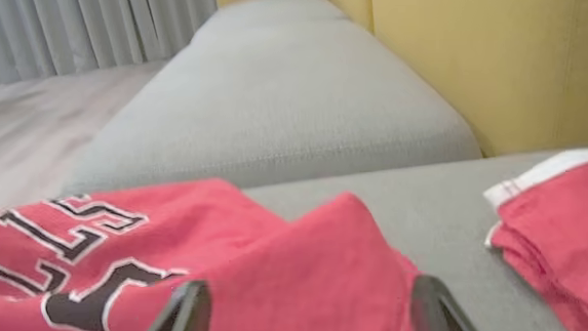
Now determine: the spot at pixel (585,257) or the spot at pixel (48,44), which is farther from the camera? the spot at pixel (48,44)
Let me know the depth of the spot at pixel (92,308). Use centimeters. ~22.1 cm
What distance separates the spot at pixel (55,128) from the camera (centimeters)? ~229.0 cm
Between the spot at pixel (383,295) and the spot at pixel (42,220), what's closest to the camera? the spot at pixel (383,295)
